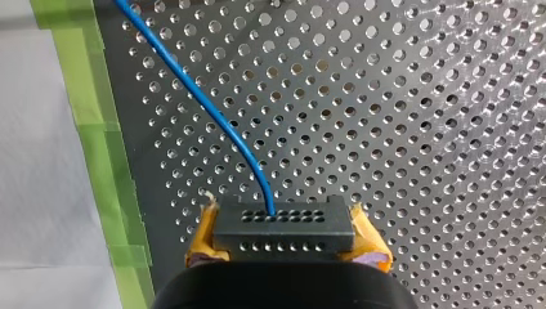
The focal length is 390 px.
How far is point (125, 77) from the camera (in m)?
0.326
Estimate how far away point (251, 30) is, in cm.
30.4
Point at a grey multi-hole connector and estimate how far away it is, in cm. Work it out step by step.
Position in the image: (308, 233)
Endpoints: (214, 228), (352, 228)
Size in pixels = 352 - 214 = 138 px
Real size ≈ 4.0 cm
Distance from the camera = focal length × real size / size in pixels = 390 × 4.0 / 138 = 11.3 cm
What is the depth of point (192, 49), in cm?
31.3
